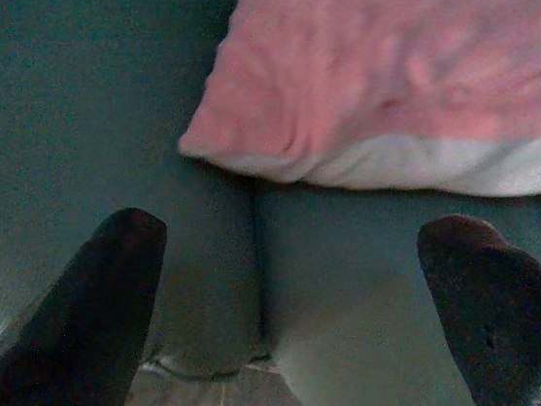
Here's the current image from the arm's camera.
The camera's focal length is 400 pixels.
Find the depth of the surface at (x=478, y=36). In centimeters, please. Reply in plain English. Relative to the camera, the surface at (x=478, y=36) sits at a depth of 15.5 centimeters.
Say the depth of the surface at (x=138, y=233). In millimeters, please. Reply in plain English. The z-distance from the camera to the surface at (x=138, y=233) is 79 millimeters.
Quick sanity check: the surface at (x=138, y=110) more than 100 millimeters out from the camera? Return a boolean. True
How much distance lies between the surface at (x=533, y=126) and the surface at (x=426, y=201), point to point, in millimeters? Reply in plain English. In the real scene, the surface at (x=533, y=126) and the surface at (x=426, y=201) are separated by 56 millimeters, point to point.
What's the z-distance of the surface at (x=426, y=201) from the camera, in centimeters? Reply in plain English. The surface at (x=426, y=201) has a depth from the camera of 19.2 centimeters.
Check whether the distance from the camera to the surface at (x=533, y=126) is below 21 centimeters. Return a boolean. True
